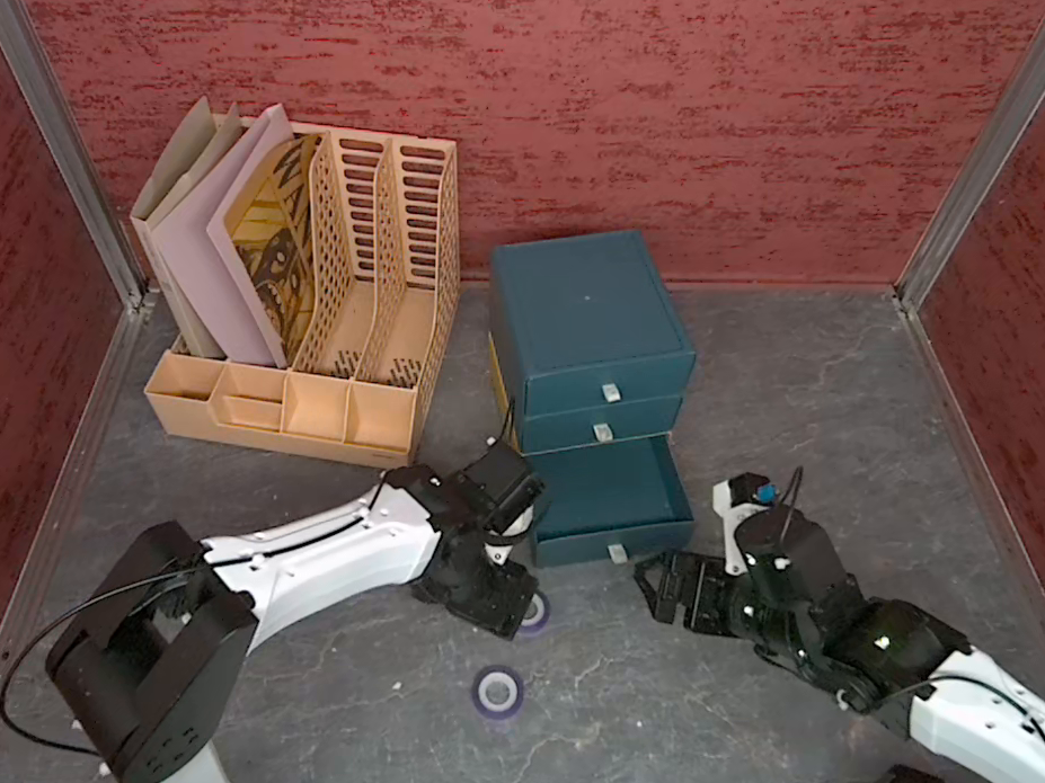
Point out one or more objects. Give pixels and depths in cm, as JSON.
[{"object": "purple tape roll", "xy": [497, 692], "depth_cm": 85.7}, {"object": "beige plastic desk organizer", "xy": [390, 228], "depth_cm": 112.0}, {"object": "yellow patterned book", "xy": [272, 228], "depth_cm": 98.7}, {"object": "grey-beige folder", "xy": [205, 134], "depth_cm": 96.8}]
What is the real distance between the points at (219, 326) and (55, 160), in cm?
32.4
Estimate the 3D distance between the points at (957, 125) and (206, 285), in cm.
96.7
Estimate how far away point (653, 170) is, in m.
1.115
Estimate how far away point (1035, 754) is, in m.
0.496
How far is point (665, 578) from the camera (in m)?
0.733
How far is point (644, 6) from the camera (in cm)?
92.9
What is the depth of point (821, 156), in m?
1.098
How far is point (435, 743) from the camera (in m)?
0.828
